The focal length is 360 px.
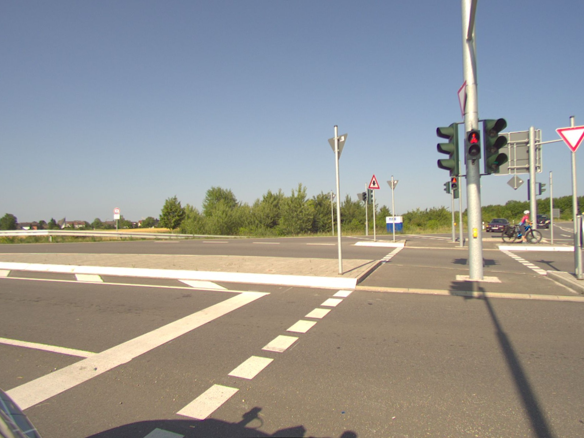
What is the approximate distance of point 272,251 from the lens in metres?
15.6

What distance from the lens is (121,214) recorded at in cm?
3456

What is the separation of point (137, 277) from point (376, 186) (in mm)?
12941

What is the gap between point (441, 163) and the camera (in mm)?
8301

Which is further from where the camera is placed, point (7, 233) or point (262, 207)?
point (262, 207)

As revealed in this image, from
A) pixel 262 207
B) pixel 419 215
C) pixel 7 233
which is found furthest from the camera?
pixel 419 215

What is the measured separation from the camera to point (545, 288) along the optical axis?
674cm

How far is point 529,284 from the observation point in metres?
7.31

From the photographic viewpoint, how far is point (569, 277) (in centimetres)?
745

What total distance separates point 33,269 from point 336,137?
9579mm

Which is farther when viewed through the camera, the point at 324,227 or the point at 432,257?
the point at 324,227

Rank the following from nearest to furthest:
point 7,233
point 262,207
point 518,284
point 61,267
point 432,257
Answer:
point 518,284 < point 61,267 < point 432,257 < point 7,233 < point 262,207

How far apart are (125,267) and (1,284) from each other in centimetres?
269

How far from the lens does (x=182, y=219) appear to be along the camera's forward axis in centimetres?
3929

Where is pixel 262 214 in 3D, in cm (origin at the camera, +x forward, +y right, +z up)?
(4052, -333, 53)

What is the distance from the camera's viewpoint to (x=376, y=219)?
46.1 m

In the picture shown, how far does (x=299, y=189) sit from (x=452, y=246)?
22.9 m

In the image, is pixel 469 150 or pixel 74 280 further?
pixel 74 280

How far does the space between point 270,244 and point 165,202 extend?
2336 cm

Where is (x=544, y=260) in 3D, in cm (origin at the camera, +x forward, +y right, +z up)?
(1151, 793, -128)

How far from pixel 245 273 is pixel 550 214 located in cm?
1510

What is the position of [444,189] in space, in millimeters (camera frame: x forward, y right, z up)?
(20211, 8439, 1569)

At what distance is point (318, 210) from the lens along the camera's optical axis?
138 ft
